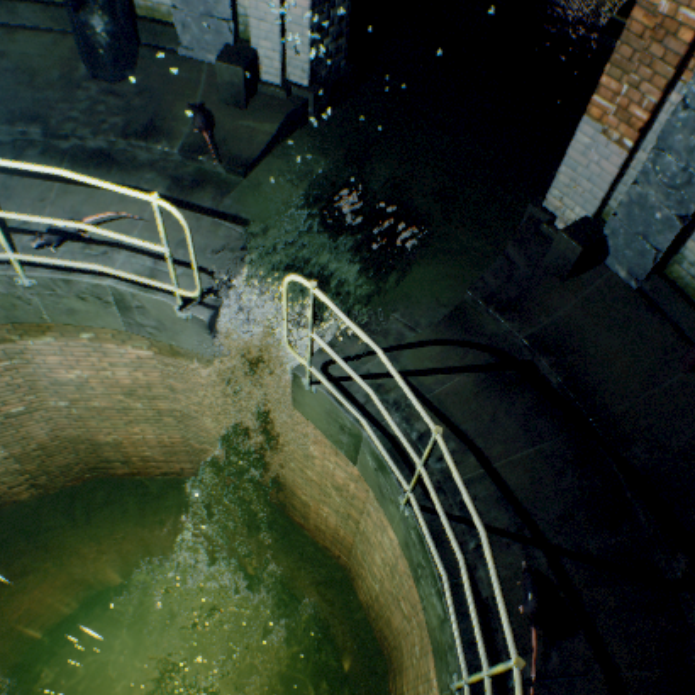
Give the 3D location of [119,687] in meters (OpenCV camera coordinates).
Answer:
(-5.39, 8.14, 12.66)

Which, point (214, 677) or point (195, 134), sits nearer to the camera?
point (195, 134)

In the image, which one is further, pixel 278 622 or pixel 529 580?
pixel 278 622

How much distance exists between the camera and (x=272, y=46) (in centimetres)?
693

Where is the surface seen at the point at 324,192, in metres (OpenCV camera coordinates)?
(-0.23, -1.84, 7.04)

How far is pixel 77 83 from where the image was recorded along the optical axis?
7051 millimetres

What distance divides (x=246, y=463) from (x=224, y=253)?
3.68 m

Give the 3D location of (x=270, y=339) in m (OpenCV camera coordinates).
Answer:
(-0.77, -0.04, 5.87)

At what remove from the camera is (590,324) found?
554cm

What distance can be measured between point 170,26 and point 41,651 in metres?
12.8

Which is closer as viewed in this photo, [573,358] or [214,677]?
[573,358]

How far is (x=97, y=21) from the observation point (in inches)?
259

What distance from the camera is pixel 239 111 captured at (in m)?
7.06

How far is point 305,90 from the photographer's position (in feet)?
23.8

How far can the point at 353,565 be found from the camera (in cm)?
820

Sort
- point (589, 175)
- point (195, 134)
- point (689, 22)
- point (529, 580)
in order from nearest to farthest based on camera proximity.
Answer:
point (529, 580) → point (689, 22) → point (589, 175) → point (195, 134)

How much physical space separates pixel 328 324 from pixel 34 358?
3635mm

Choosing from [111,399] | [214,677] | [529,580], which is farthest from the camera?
[214,677]

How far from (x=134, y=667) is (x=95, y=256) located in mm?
11558

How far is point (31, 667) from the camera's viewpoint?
12180mm

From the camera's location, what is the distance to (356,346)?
5.40 meters

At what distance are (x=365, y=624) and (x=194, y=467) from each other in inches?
155

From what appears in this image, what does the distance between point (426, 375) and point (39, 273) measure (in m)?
3.70
